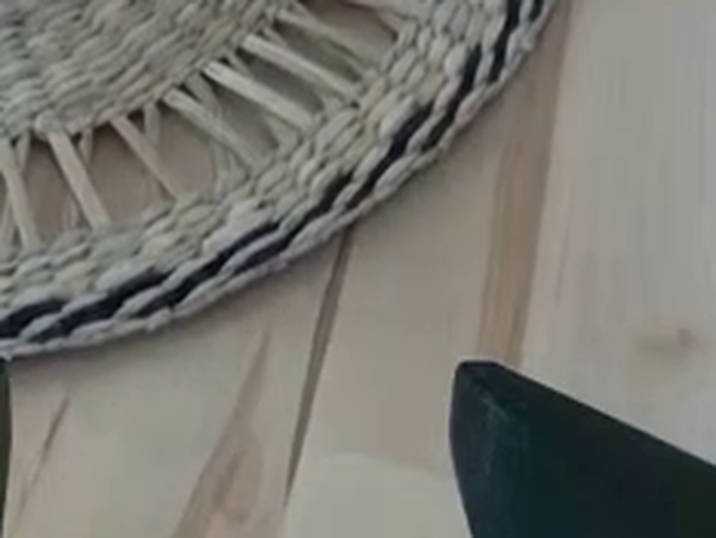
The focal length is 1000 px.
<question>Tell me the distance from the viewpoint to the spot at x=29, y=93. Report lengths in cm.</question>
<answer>about 26.7 centimetres</answer>
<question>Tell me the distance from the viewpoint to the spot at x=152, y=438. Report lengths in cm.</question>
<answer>about 23.1 centimetres</answer>
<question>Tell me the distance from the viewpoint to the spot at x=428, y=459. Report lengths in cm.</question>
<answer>about 23.5 centimetres</answer>
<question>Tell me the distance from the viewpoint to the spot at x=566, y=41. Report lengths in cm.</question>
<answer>about 29.3 centimetres</answer>
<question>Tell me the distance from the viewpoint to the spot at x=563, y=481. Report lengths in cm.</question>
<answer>about 8.8 centimetres</answer>
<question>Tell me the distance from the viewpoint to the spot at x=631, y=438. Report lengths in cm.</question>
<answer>about 9.2 centimetres</answer>
